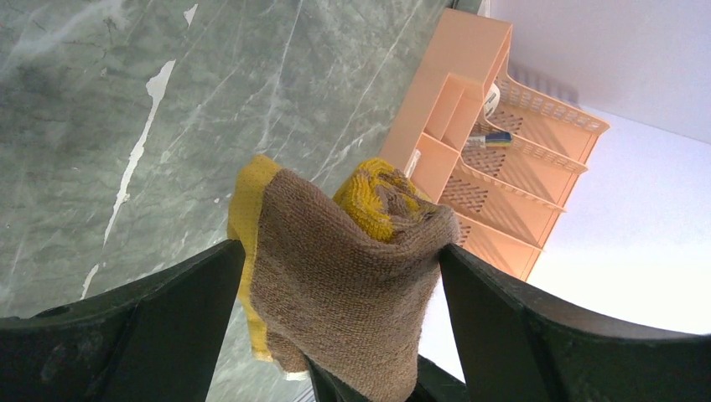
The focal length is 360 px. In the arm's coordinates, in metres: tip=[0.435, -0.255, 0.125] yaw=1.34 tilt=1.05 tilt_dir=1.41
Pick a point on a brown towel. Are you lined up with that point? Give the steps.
Brown towel: pixel (339, 285)
Where the gripper would land, going straight down: (339, 245)
Error right in the image ≈ -0.017 m
Error up in the image ≈ 0.003 m
Image right, in the arm's axes = (cos(yaw), sin(yaw)) = (cos(1.34), sin(1.34)) = (0.229, 0.973)
Image up, in the arm's axes = (-sin(yaw), cos(yaw)) = (-0.973, 0.229)
Move = error right × image right + error up × image up = -0.017 × (0.229, 0.973) + 0.003 × (-0.973, 0.229) = (-0.007, -0.016) m
Target = tip + move = (0.435, -0.255) + (-0.007, -0.016) = (0.428, -0.271) m
Length of the move = √((-0.007)² + (-0.016)²) = 0.017 m
Lined up (within 0.02 m)? 0.017 < 0.02, so yes
